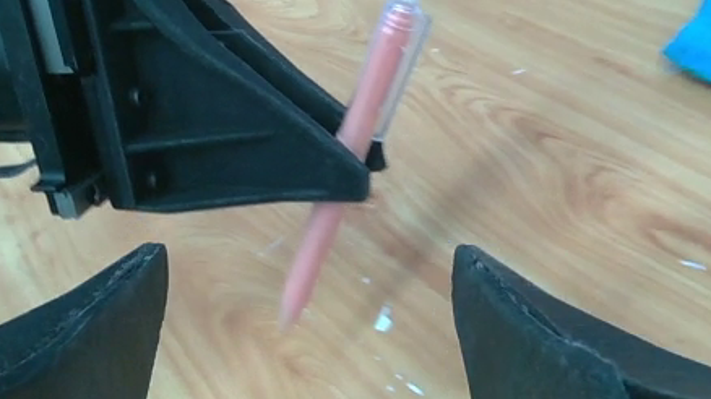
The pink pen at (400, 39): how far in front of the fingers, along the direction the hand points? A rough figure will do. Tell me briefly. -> The axial distance from the jaws to the pink pen at (400, 39) is 7 cm.
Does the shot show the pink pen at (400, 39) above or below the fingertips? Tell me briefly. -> The pink pen at (400, 39) appears above the fingertips in the shot.
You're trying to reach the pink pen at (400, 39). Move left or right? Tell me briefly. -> Relative to the end effector, the pink pen at (400, 39) falls on the right.
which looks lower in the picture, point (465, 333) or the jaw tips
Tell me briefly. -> Point (465, 333) is lower in the picture.
